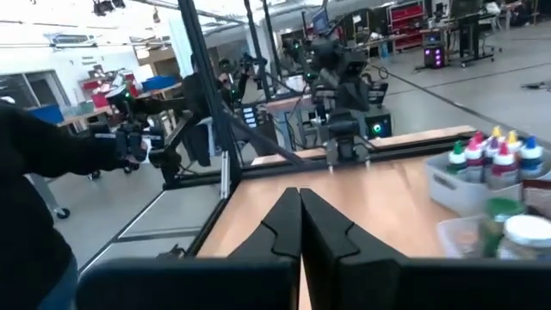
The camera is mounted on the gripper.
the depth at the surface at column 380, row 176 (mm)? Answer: The surface at column 380, row 176 sits about 736 millimeters away.
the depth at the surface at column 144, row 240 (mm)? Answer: The surface at column 144, row 240 sits about 2318 millimeters away.
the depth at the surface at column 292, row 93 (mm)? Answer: The surface at column 292, row 93 sits about 2227 millimeters away.
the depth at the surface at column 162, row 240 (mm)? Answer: The surface at column 162, row 240 sits about 2254 millimeters away.
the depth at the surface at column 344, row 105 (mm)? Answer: The surface at column 344, row 105 sits about 640 millimeters away.
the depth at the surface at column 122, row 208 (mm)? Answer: The surface at column 122, row 208 sits about 3031 millimeters away.
